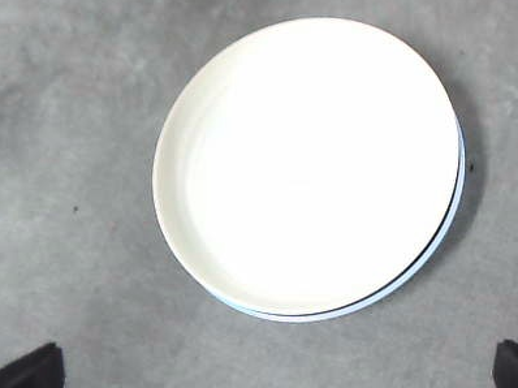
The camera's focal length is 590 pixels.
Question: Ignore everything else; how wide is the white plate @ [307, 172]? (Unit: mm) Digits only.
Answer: 202

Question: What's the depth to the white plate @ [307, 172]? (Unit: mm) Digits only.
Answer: 405

